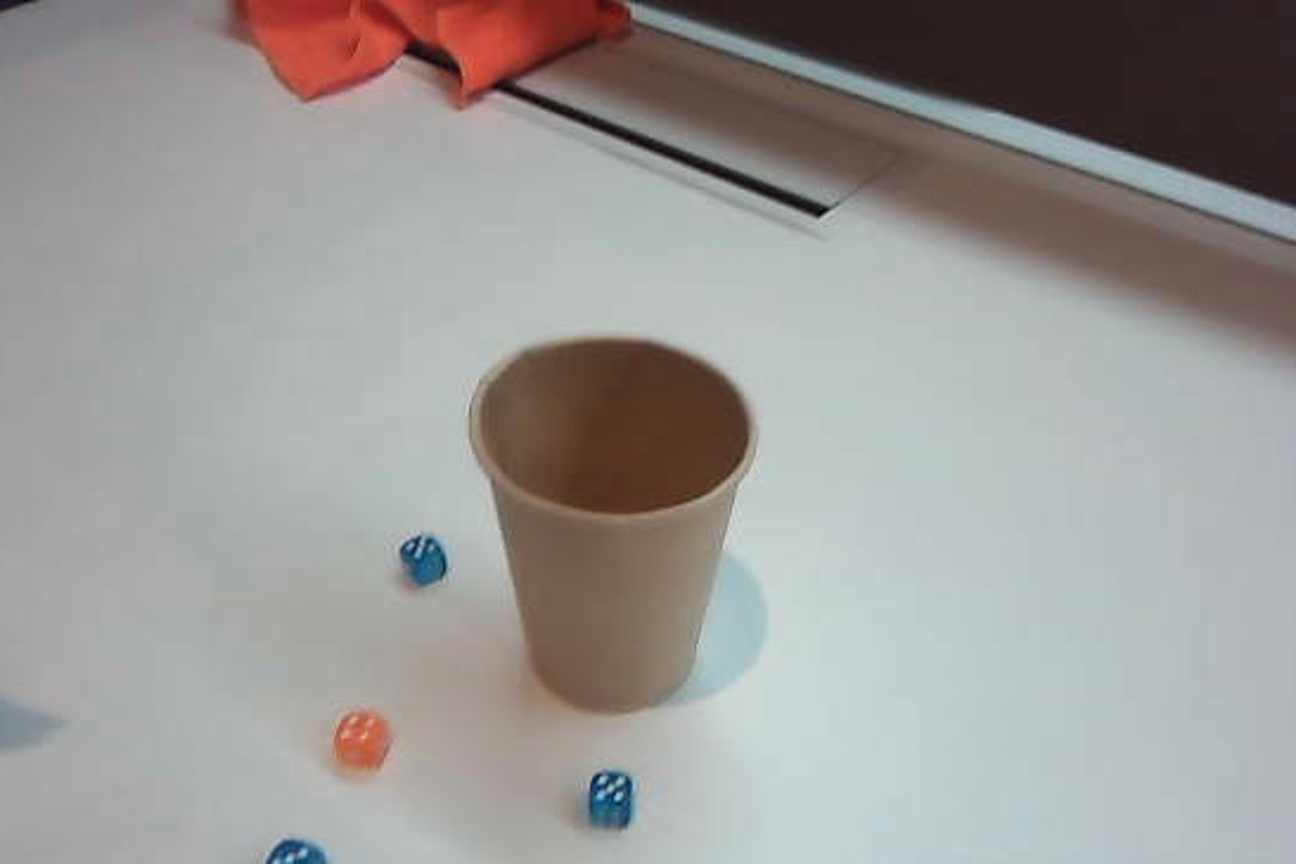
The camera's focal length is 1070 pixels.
### Taking depth into account, what's the distance between the small orange die at pixel column 366, row 732 and the tan paper cup at pixel column 612, row 443? A rough figure will do. Write numbers in words.
Eleven centimetres.

### Give me the longest visible dimension of the tan paper cup. A rough figure will do. Write numbers in words.
Ten centimetres.

### How much distance separates the camera from the tan paper cup? A rough figure will do. Write numbers in words.
Thirty-two centimetres.

